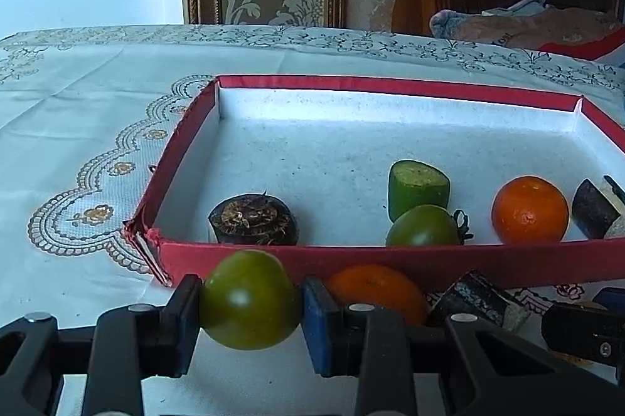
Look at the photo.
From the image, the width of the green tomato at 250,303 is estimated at 3 cm.
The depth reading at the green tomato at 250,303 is 13 cm.
